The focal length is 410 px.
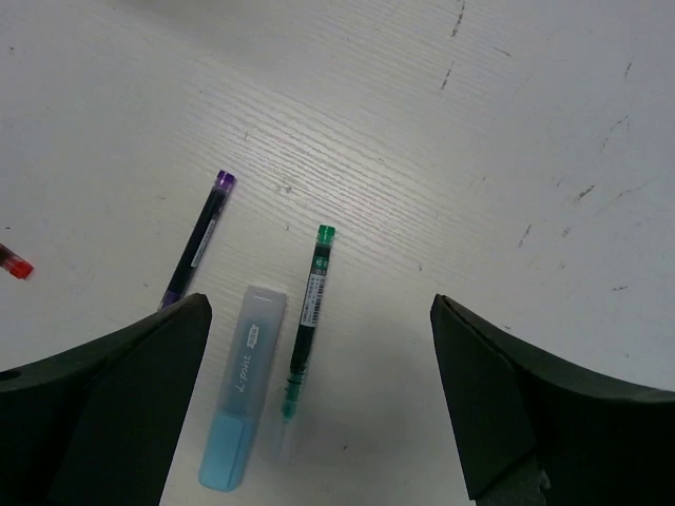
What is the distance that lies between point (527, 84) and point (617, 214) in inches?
3.72

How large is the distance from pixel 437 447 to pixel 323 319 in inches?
3.98

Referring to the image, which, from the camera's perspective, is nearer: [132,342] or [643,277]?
[132,342]

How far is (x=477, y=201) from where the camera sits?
245mm

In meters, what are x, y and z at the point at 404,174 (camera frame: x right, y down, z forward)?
(0.040, -0.050, 0.245)

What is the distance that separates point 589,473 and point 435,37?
0.816 feet

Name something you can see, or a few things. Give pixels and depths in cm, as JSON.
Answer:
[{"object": "green-capped pen", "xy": [307, 317], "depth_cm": 23.9}, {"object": "light-blue marker", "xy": [245, 391], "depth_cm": 23.2}, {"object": "dark pen", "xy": [198, 240], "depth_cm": 24.0}]

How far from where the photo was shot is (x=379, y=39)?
0.246 meters

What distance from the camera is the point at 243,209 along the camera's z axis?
245mm

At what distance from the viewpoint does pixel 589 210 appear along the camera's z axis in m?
0.244

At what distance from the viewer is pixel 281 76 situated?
0.807ft

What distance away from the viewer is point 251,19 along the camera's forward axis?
9.71 inches

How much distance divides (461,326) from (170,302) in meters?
0.181

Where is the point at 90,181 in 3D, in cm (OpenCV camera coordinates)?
(-14.9, -4.7, 24.6)

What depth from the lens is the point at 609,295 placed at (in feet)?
0.799

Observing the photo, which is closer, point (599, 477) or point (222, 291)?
point (599, 477)

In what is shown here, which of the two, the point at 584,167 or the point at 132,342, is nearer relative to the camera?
the point at 132,342

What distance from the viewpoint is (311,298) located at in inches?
9.46
